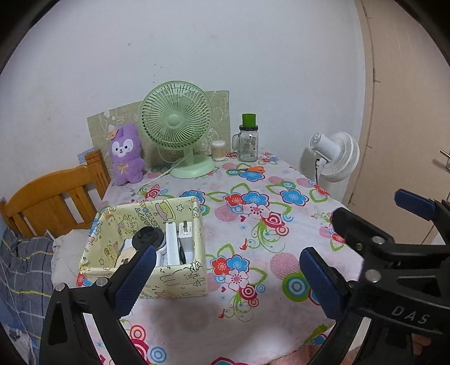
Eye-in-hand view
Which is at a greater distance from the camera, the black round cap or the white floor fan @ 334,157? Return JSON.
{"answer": "white floor fan"}
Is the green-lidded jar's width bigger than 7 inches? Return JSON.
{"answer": false}
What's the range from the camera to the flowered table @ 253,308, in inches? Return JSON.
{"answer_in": 8.9}
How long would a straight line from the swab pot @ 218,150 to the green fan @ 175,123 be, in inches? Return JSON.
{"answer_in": 10.3}
